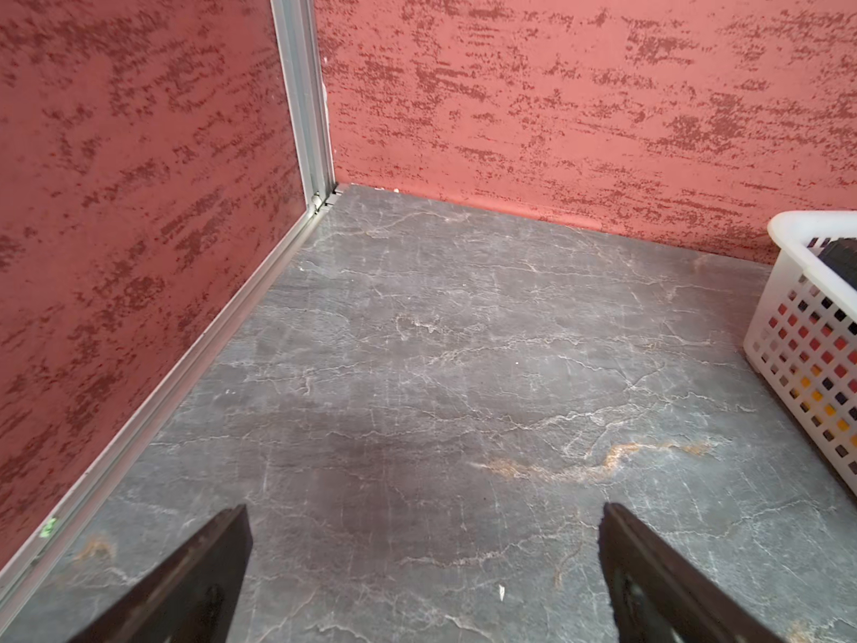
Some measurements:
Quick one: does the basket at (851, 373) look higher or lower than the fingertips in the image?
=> higher
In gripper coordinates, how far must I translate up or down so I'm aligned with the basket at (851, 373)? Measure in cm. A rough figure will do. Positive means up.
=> -4
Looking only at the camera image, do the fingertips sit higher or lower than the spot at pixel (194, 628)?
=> higher
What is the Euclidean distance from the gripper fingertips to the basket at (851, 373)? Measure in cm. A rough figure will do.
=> 30
